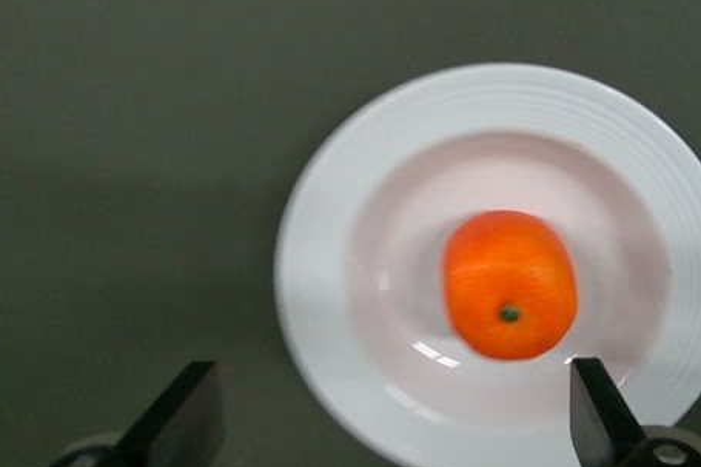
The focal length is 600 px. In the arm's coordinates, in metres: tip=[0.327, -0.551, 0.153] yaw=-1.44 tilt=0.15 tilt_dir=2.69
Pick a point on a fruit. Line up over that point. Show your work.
Fruit: at (509, 278)
Where the gripper would land: (439, 235)
Gap right in the picture ≈ 0.034 m
Gap up in the picture ≈ -0.002 m
Picture right, in the arm's axes = (cos(yaw), sin(yaw)) = (cos(-1.44), sin(-1.44)) = (0.130, -0.991)
Picture up, in the arm's axes = (-sin(yaw), cos(yaw)) = (0.991, 0.130)
Move = gap right × picture right + gap up × picture up = 0.034 × (0.130, -0.991) + (-0.002) × (0.991, 0.130) = (0.002, -0.034) m
Goal = tip + move = (0.327, -0.551) + (0.002, -0.034) = (0.329, -0.585) m
Length of the move = √(0.002² + (-0.034)²) = 0.034 m
Lined up before the move (within 0.02 m)? 0.034 ≥ 0.02, so no
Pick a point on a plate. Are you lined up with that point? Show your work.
Plate: at (464, 142)
Where the gripper would land: (439, 235)
Gap right in the picture ≈ 0.014 m
Gap up in the picture ≈ 0.050 m
Picture right, in the arm's axes = (cos(yaw), sin(yaw)) = (cos(-1.44), sin(-1.44)) = (0.130, -0.991)
Picture up, in the arm's axes = (-sin(yaw), cos(yaw)) = (0.991, 0.130)
Move = gap right × picture right + gap up × picture up = 0.014 × (0.130, -0.991) + 0.050 × (0.991, 0.130) = (0.051, -0.007) m
Goal = tip + move = (0.327, -0.551) + (0.051, -0.007) = (0.378, -0.558) m
Length of the move = √(0.051² + (-0.007)²) = 0.051 m
Lined up (within 0.02 m)? 0.051 ≥ 0.02, so no
